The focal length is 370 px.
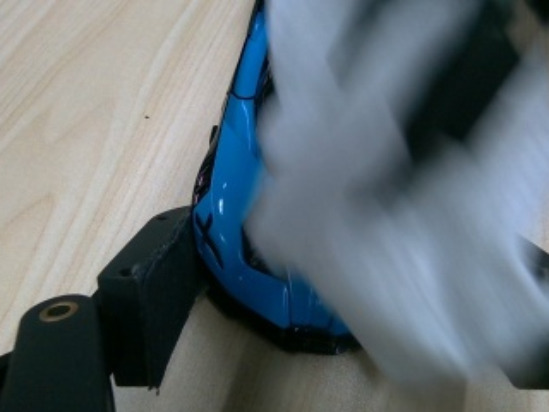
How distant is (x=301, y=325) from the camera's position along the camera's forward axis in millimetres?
85

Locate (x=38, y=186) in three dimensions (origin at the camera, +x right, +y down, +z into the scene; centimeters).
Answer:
(-8.0, -0.7, 12.9)

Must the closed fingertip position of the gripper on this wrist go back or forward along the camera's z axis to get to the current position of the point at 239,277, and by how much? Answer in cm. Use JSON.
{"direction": "back", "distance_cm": 3.2}

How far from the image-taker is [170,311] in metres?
0.075

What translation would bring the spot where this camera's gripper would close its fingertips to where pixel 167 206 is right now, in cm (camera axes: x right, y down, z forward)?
(-4.8, -0.7, 0.8)

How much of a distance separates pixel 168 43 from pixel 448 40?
0.125m

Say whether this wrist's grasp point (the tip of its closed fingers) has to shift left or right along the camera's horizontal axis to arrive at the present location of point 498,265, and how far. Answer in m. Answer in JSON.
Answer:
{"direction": "right", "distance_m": 0.021}

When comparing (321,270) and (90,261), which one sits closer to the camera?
(321,270)

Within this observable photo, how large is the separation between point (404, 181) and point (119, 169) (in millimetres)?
103

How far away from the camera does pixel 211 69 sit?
0.474ft

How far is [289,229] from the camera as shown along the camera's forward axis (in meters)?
0.063

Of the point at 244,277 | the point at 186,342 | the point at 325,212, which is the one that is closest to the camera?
the point at 325,212

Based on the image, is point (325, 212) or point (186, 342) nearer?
point (325, 212)

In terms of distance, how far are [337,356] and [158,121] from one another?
9.9 centimetres

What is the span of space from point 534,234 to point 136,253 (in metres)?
0.108

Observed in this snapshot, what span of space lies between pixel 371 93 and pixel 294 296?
0.045m

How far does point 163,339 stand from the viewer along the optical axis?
0.071 metres

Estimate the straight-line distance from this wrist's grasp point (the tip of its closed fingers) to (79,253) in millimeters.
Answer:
74

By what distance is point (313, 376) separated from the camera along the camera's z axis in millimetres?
96

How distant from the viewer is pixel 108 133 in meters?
0.136

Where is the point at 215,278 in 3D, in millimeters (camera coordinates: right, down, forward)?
(-13, 16, 84)

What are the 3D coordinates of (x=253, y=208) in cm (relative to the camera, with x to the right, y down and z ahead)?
(-0.5, 0.1, 8.3)

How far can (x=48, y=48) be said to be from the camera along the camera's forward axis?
0.514ft

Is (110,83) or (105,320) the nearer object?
(105,320)

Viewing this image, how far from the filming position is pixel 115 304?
6.3 centimetres

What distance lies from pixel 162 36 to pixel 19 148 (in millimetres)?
69

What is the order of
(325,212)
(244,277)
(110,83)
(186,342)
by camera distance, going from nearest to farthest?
(325,212) → (244,277) → (186,342) → (110,83)
